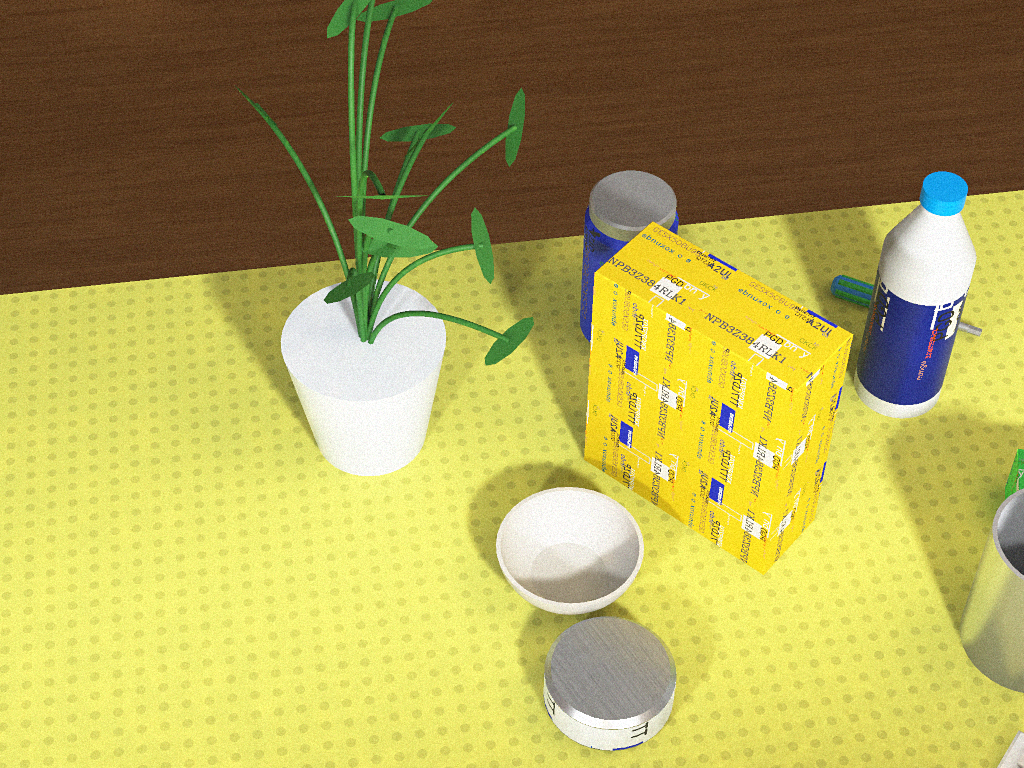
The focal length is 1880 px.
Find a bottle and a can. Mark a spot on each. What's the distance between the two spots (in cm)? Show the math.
Bottle: pixel (917, 303), depth: about 130.1 cm
Can: pixel (609, 683), depth: about 120.0 cm
Difference across the image: about 32.9 cm
Depth difference = 130.1 - 120.0 = 10.1 cm
Total distance = sqrt(difference across the image^2 + depth difference^2) = sqrt(32.9^2 + 10.1^2) = 34.4 cm
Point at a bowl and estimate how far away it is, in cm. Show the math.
Position in the image: (569, 550)
Edges: (496, 551), (643, 551)
Span in pixels = 643 - 496 = 147 px
Physical span: about 9.9 cm
Depth = focal length * physical span / span in pixels = 1880 * 9.9 / 147 = 126.6 cm
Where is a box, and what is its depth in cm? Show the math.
Position in the image: (711, 394)
Edges: (591, 332), (825, 464)
Span in pixels = sqrt((825 - 591)^2 + (464 - 332)^2) = 269 px
Physical span: about 18.2 cm
Depth = focal length * physical span / span in pixels = 1880 * 18.2 / 269 = 127.2 cm
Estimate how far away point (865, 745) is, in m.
1.212
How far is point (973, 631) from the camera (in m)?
1.238
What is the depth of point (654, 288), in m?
1.207
